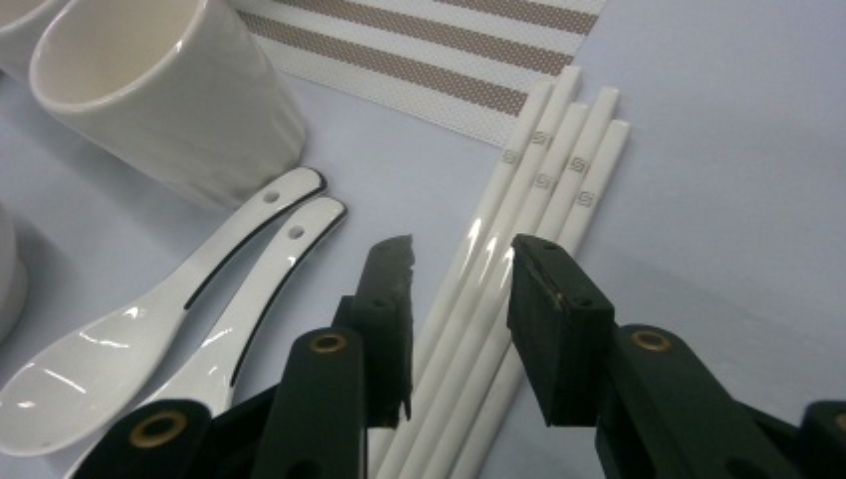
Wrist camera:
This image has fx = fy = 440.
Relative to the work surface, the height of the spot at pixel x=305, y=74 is 0 cm.
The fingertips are 3 cm off the work surface.
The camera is 14 cm above the work surface.
